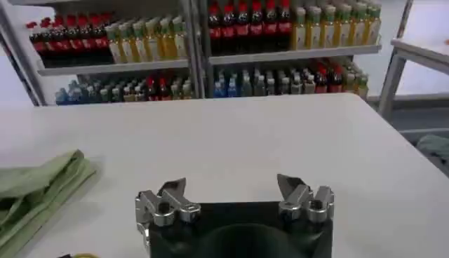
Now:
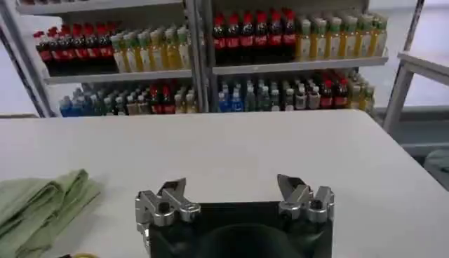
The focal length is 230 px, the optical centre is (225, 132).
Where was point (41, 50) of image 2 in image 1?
[34, 41]
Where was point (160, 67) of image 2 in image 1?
[156, 58]
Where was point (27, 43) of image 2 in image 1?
[19, 33]
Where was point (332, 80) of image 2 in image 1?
[327, 68]
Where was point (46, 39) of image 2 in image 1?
[39, 30]
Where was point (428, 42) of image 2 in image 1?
[421, 30]
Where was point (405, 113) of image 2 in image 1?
[397, 101]
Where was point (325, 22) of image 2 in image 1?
[319, 10]
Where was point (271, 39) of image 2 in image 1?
[267, 28]
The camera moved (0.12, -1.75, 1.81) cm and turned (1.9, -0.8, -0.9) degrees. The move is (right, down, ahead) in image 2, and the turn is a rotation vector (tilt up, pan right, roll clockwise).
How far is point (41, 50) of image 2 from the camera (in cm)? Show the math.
Match in image 1: (34, 41)
Lens distortion: small
Corrected for the turn = (34, 41) rotated by (-1.9, 0.8, 0.9) degrees = (43, 48)
Disparity in x = 43 − 41 = 2 px, too small to triangulate
Depth ≈ 123.7 cm
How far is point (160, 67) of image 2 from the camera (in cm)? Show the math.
Match in image 1: (156, 58)
Lens distortion: small
Corrected for the turn = (156, 58) rotated by (-1.9, 0.8, 0.9) degrees = (161, 66)
Disparity in x = 161 − 160 = 1 px, too small to triangulate
Depth ≈ 123.8 cm
